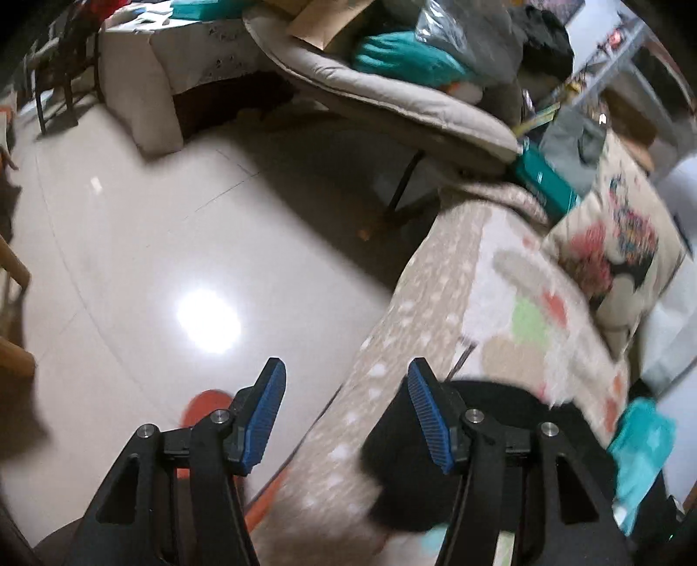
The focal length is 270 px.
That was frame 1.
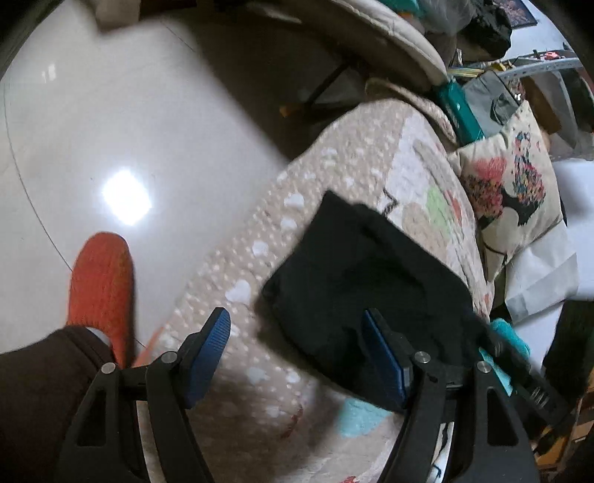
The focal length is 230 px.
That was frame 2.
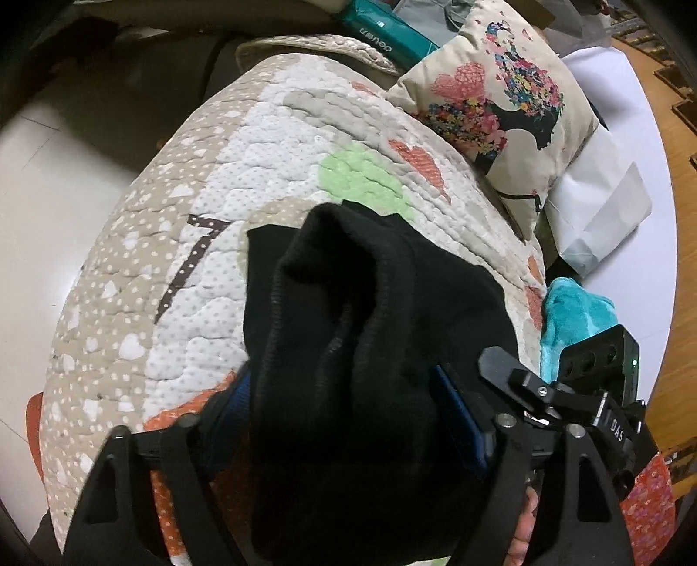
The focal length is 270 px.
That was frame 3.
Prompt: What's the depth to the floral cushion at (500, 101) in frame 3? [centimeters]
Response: I'd say 26.7 centimetres.

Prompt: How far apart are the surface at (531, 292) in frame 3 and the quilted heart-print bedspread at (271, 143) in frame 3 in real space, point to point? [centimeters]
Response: Best guess: 45.0 centimetres.

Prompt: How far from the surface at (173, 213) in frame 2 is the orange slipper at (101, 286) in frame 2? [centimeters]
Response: Best guess: 21.1 centimetres.

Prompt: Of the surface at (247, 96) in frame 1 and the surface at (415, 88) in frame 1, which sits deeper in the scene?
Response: The surface at (247, 96) in frame 1, by depth.

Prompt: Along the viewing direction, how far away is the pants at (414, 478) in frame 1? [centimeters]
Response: The depth is 17.0 centimetres.

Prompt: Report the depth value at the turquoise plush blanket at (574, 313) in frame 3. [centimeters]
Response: It's 33.6 centimetres away.

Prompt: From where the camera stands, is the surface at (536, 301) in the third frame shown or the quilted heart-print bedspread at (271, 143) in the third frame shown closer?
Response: I'd say the quilted heart-print bedspread at (271, 143) in the third frame shown.

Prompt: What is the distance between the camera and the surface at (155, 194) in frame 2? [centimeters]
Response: 38.2 centimetres, roughly.

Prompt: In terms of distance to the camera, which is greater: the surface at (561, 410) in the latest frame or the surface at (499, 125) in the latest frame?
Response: The surface at (499, 125) in the latest frame is deeper.

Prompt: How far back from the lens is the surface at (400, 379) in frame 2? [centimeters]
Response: The camera is 6.3 centimetres from the surface at (400, 379) in frame 2.

